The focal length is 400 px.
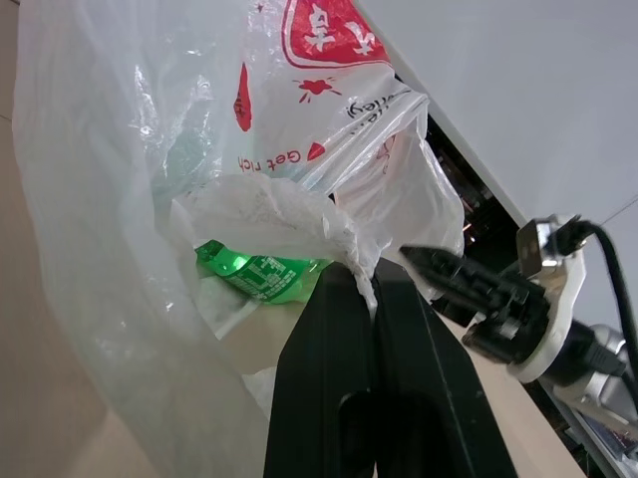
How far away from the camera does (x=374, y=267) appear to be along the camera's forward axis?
76 millimetres

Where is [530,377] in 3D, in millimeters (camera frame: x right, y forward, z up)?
(133, 247, -88)

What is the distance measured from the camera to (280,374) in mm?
65

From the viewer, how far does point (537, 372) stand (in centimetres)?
24.5

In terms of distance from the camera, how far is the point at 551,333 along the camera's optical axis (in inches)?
9.35

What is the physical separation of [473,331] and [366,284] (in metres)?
0.208

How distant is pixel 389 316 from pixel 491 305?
0.660 ft

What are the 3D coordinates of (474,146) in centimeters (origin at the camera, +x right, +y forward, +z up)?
(37.8, 96.4, 23.0)

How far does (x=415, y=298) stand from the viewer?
0.071 m

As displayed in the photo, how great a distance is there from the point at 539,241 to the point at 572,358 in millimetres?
78

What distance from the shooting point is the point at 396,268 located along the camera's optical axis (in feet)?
0.260

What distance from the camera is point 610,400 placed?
24.6 cm

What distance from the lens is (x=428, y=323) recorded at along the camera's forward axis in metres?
0.067

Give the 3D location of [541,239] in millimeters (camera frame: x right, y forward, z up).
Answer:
(139, 245, 0)

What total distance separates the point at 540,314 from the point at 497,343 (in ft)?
0.104

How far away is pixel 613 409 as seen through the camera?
0.810ft
